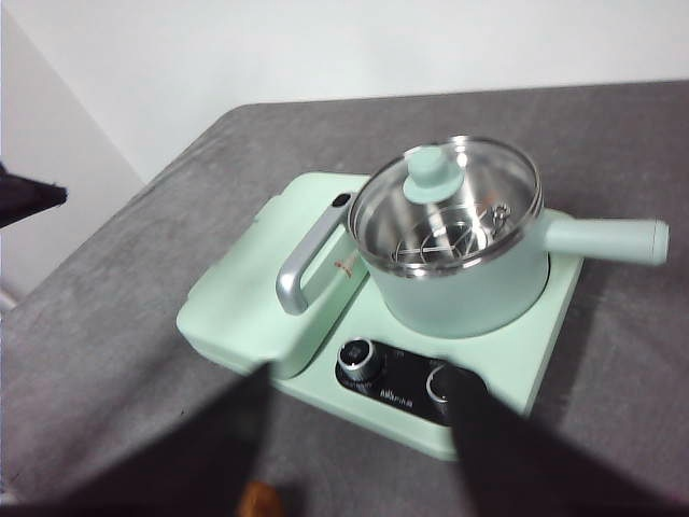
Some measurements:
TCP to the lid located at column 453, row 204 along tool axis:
26.7 centimeters
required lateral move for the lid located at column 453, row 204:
right
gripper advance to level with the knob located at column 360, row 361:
24.1 centimeters
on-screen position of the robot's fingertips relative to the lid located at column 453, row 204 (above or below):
below
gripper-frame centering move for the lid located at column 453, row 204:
7.9 centimeters to the right, 2.7 centimeters down
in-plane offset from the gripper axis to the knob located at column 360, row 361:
0.5 centimeters to the right, 15.5 centimeters down
